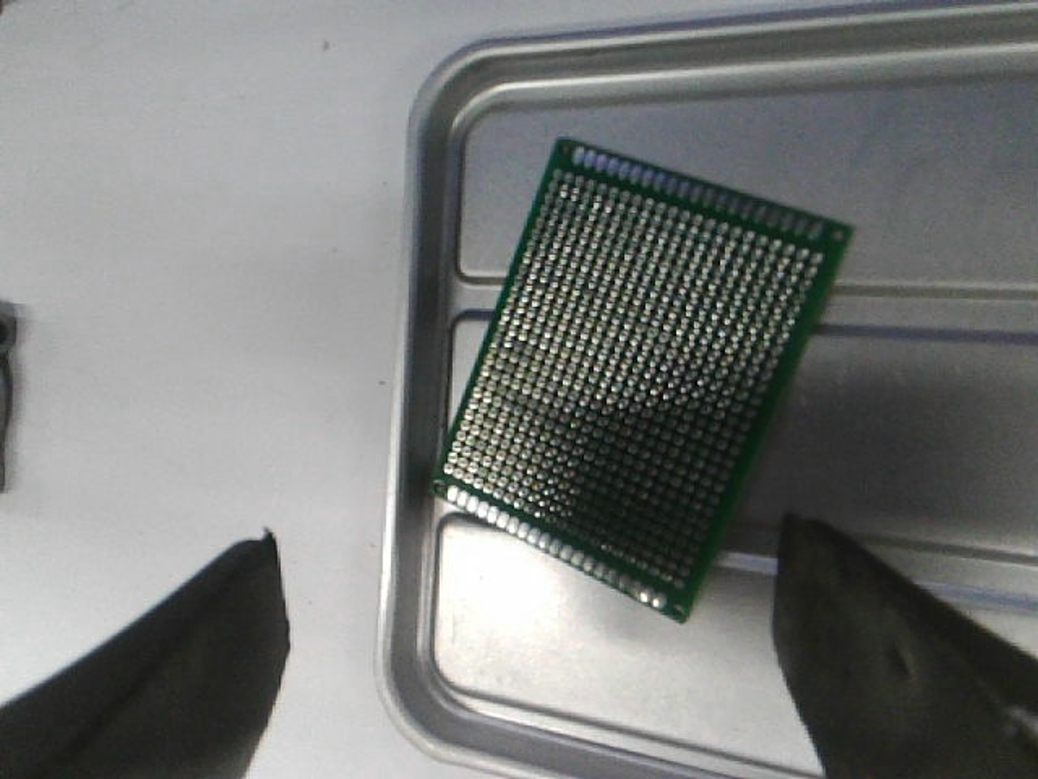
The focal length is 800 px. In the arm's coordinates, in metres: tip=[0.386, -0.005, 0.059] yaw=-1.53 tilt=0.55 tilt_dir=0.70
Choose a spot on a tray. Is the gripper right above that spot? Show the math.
Tray: at (892, 120)
Where the gripper would land: (616, 542)
Error right in the picture ≈ 0.053 m
Error up in the picture ≈ 0.077 m
Picture right, in the arm's axes = (cos(yaw), sin(yaw)) = (cos(-1.53), sin(-1.53)) = (0.041, -0.999)
Picture up, in the arm's axes = (-sin(yaw), cos(yaw)) = (0.999, 0.041)
Move = error right × picture right + error up × picture up = 0.053 × (0.041, -0.999) + 0.077 × (0.999, 0.041) = (0.079, -0.050) m
New position = tip + move = (0.386, -0.005) + (0.079, -0.050) = (0.465, -0.055) m
Length of the move = √(0.079² + (-0.050)²) = 0.093 m
Lined up (within 0.02 m)? 0.093 ≥ 0.02, so no
